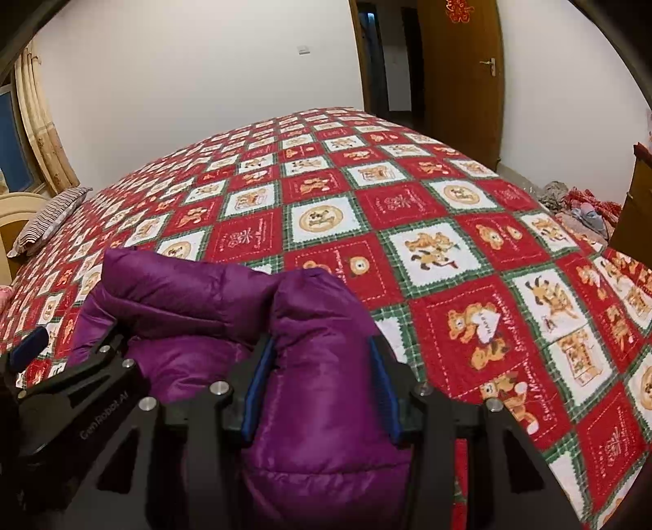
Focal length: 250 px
Input: State how much farther from the camera pixel (512, 388) is than pixel (249, 435).
Output: 55 mm
Input: Pixel (394, 383) is how far from the camera?
Output: 75 mm
Input: Give me the range from the camera to pixel (301, 329).
Output: 98 mm
Input: Guess how far pixel (155, 282) is from the lens.
Output: 105 mm
Input: Find out if pixel (265, 422) is farther than 100 mm from the camera
Reply YES or NO.
Output: NO
Input: Estimate how far from the lens pixel (446, 366) is.
Output: 140 mm
